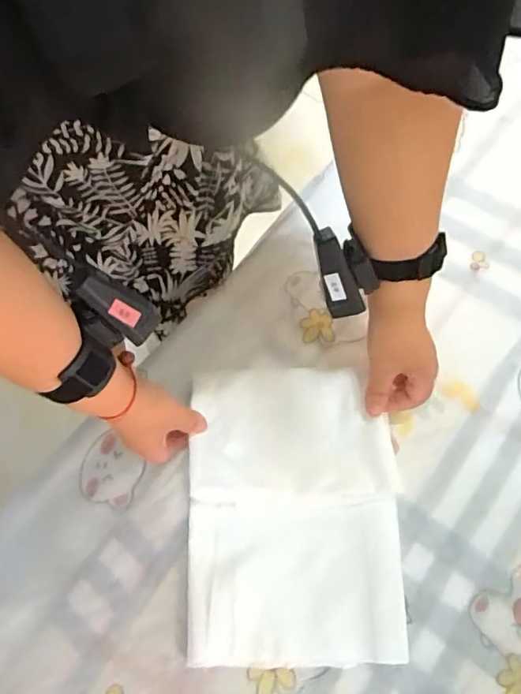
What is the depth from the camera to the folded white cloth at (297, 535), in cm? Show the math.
Edges: (294, 368), (294, 668)
Real span across the view ≈ 29.2 cm
Span in pixels = 668 − 368 = 300 px
Focal length ≈ 520 px
Distance = focal length × real span ÷ span in pixels = 520 × 29.2 ÷ 300 = 50.6 cm
